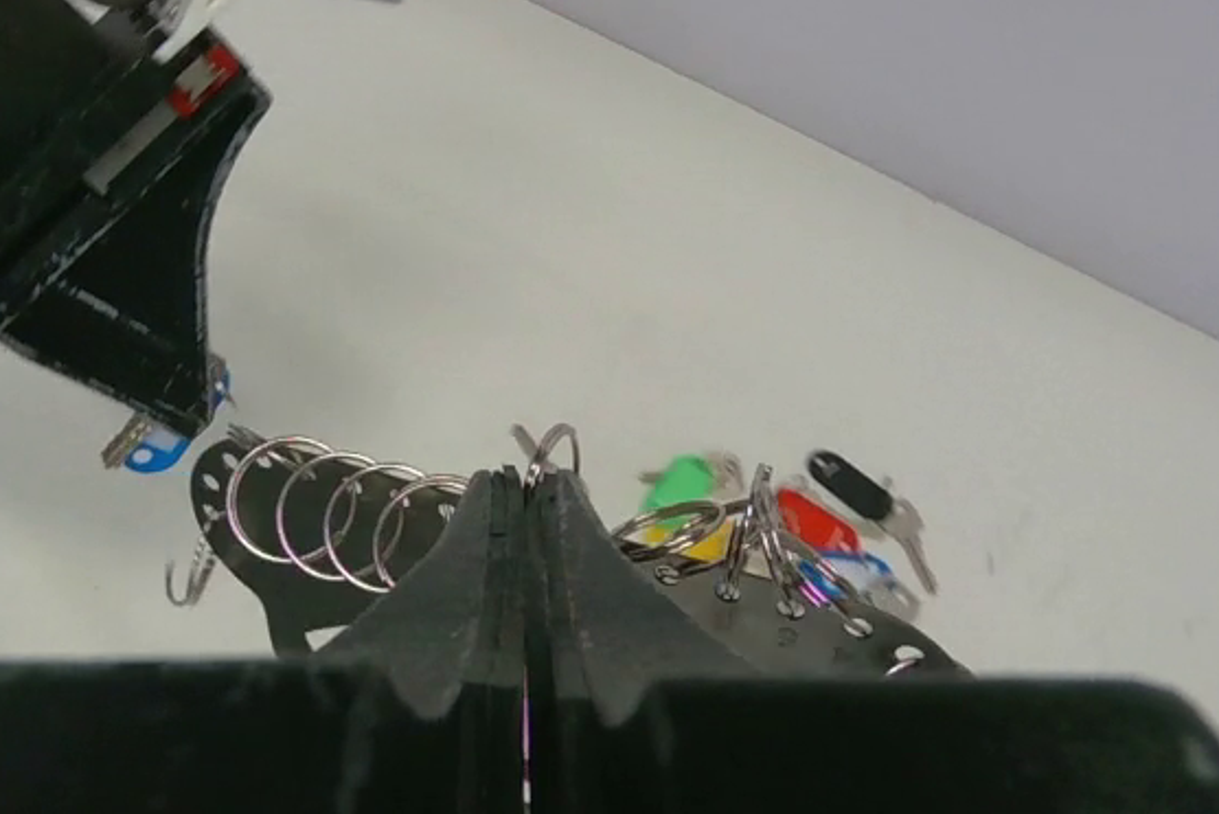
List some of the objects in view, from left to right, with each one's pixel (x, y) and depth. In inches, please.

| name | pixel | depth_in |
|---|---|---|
| green key | [687, 477] | 18.0 |
| silver metal ring | [707, 516] | 17.5 |
| silver metal ring | [785, 575] | 17.1 |
| red key | [812, 521] | 17.9 |

